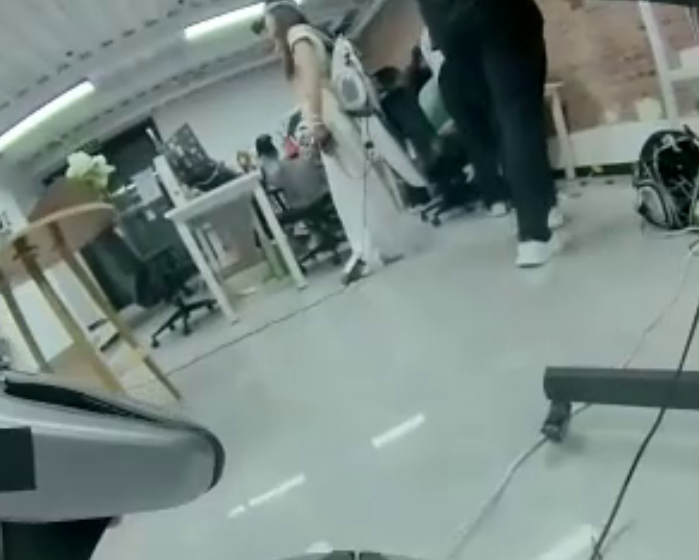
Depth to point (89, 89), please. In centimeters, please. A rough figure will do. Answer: Approximately 335 cm
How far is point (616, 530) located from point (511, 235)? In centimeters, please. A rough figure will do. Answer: Approximately 158 cm
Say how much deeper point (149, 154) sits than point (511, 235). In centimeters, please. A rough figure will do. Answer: Approximately 289 cm
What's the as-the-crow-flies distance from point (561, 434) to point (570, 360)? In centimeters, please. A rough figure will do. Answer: Approximately 25 cm
